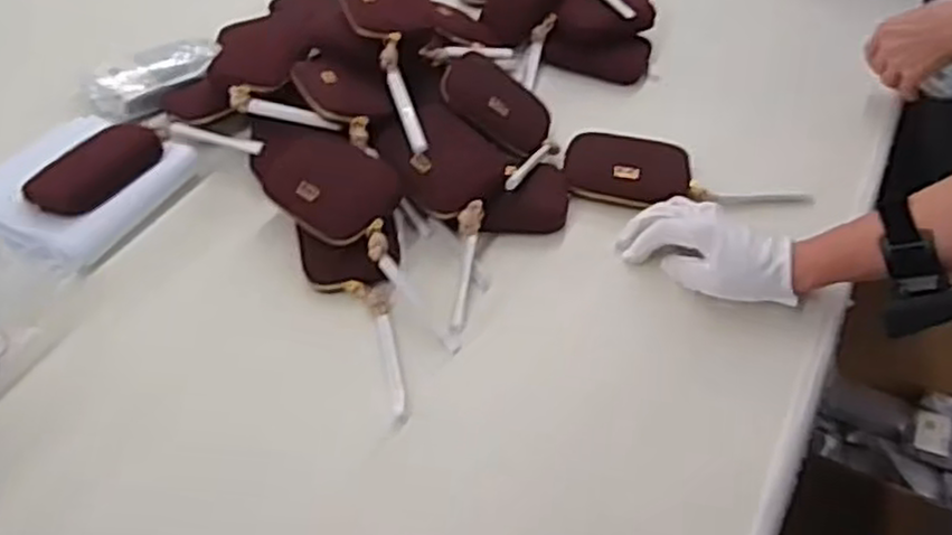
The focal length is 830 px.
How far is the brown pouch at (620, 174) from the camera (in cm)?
78.3
